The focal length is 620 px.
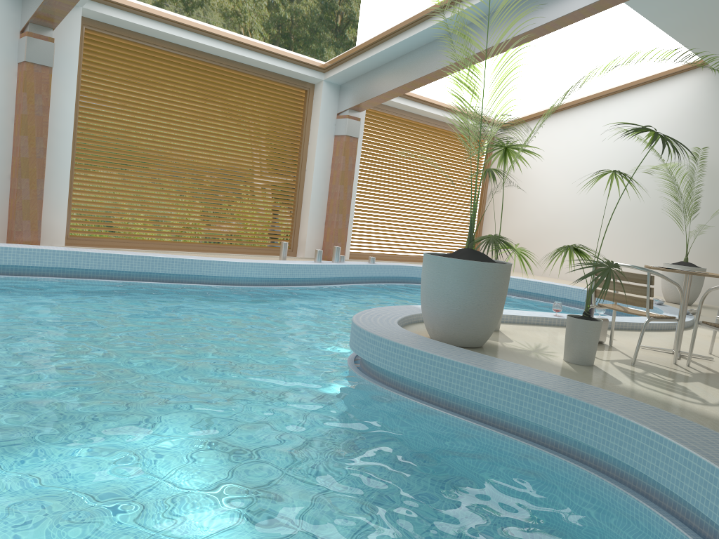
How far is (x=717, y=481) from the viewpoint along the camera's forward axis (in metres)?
2.37

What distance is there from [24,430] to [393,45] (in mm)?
8024

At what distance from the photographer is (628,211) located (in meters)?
12.1

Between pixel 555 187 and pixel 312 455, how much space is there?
11.5 metres

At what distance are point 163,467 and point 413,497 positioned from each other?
3.42 ft

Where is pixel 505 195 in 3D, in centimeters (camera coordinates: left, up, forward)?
(-333, 168, 1414)

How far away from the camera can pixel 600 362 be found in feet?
15.0

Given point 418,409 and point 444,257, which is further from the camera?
point 444,257

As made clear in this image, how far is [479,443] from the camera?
3306 mm

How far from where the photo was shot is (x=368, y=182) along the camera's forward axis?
12.3m

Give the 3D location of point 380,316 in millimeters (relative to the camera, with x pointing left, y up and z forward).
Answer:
(-167, -377, 5034)

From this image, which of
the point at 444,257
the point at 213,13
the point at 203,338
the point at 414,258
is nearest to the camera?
the point at 444,257

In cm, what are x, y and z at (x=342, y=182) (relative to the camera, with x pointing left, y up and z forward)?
(30, 151, 1078)

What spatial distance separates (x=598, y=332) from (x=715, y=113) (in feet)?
28.5

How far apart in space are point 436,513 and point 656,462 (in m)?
1.03

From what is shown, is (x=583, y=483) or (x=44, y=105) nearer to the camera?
(x=583, y=483)

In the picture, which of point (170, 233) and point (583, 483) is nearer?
point (583, 483)

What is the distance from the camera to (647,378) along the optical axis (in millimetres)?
4203

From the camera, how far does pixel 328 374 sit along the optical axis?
4.36m

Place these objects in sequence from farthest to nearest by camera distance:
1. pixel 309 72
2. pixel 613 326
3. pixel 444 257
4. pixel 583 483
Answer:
pixel 309 72
pixel 613 326
pixel 444 257
pixel 583 483

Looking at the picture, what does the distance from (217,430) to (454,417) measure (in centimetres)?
142

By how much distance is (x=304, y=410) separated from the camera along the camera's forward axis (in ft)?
11.6

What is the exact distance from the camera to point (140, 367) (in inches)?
157
